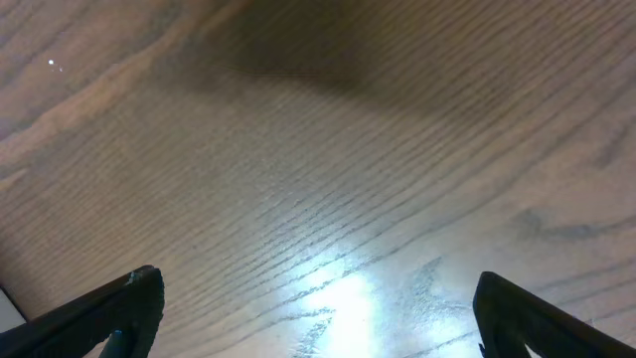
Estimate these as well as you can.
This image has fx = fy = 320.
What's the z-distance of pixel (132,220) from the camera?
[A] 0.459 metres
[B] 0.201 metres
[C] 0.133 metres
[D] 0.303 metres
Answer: [B] 0.201 metres
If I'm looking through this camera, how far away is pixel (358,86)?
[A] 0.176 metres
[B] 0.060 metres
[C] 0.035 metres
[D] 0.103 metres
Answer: [A] 0.176 metres
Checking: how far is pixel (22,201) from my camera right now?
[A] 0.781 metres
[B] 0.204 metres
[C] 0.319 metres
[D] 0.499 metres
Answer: [B] 0.204 metres
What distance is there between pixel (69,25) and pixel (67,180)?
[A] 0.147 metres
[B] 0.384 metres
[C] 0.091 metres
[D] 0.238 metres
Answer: [C] 0.091 metres
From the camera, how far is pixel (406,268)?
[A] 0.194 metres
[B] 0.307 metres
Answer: [A] 0.194 metres
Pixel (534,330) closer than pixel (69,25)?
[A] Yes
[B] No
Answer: [A] Yes
